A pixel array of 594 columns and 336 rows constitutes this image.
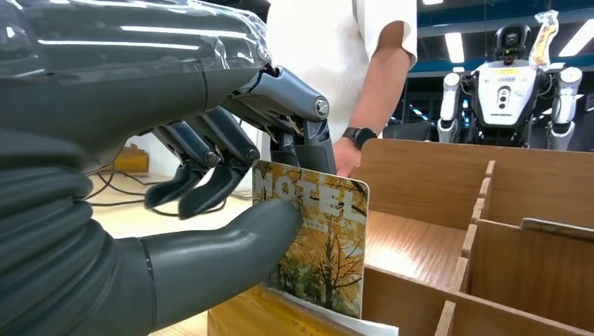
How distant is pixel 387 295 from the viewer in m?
0.121

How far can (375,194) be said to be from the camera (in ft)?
0.798

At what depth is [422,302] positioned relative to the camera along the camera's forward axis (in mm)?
114

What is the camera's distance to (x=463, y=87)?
1.881 meters

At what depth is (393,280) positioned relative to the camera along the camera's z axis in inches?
4.67
